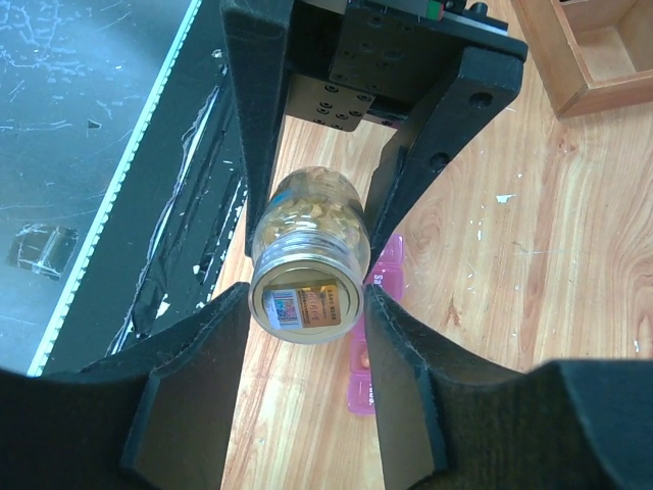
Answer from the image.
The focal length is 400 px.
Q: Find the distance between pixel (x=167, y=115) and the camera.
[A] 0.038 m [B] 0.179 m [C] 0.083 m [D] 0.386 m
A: D
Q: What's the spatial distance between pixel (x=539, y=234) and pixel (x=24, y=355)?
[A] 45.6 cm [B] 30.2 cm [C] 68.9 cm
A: A
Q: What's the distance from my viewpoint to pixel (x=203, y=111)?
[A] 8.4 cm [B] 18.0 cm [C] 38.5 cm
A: C
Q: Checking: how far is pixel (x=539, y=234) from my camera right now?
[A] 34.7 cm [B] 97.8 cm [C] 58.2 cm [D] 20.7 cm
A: A
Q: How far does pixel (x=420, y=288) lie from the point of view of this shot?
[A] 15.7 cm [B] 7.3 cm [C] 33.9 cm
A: C
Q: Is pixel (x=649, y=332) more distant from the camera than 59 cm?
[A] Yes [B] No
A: B
